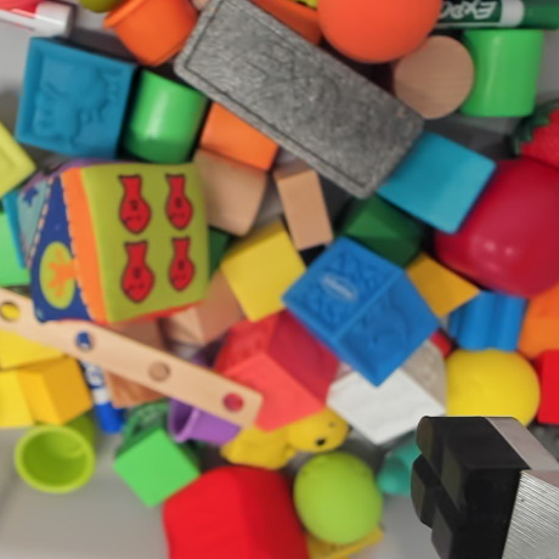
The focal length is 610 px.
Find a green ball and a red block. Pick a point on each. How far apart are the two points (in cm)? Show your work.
Green ball: pixel (339, 503), depth: about 42.2 cm
Red block: pixel (233, 513), depth: about 41.0 cm
Offset in the image plane: about 7.3 cm
Depth offset = 42.2 - 41.0 = 1.2 cm
Total distance = sqrt(offset in the image plane^2 + depth offset^2) = sqrt(7.3^2 + 1.2^2) = 7.4 cm
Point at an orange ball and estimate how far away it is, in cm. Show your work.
Pixel: (377, 18)
Edge pixels: (320, 19), (436, 19)
Apparent size = 436 - 320 = 116 px
Real size: about 5.6 cm
Distance from the camera = focal length * real size / apparent size = 610 * 5.6 / 116 = 29.4 cm
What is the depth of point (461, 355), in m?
0.41
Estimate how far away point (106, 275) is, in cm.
29.6
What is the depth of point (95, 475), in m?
0.47
